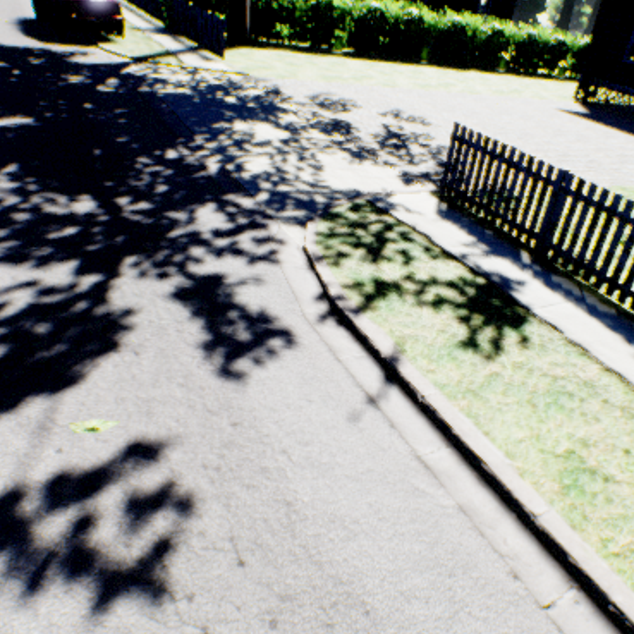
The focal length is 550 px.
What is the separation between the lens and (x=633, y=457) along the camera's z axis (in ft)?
13.5

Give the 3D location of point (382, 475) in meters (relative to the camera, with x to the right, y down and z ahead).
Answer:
(0.49, 1.15, 3.97)

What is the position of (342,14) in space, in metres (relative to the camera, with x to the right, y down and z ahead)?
(1.31, -13.85, 25.24)

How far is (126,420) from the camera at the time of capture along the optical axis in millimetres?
4267

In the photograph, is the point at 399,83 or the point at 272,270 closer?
the point at 272,270

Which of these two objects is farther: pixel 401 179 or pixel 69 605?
pixel 401 179

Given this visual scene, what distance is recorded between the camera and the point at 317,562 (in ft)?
11.0

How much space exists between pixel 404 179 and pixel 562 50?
91.7ft

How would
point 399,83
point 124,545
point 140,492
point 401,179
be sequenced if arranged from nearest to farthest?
point 124,545, point 140,492, point 401,179, point 399,83

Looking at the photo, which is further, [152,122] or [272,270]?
[152,122]

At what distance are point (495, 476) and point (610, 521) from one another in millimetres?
831

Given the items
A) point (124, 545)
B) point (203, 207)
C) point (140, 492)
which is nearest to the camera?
point (124, 545)

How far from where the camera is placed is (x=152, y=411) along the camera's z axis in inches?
172

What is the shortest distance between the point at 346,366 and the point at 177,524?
2063 millimetres

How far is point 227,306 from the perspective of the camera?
18.7 feet

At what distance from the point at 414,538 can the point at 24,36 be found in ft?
62.9

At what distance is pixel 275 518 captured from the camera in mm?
3605

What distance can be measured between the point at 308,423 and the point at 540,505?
183 centimetres

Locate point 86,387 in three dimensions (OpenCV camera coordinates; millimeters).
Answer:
(-1735, 544, 4538)

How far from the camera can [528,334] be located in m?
5.62

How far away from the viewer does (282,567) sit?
130 inches

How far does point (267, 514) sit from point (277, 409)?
39.9 inches

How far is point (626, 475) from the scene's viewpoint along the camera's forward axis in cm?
396
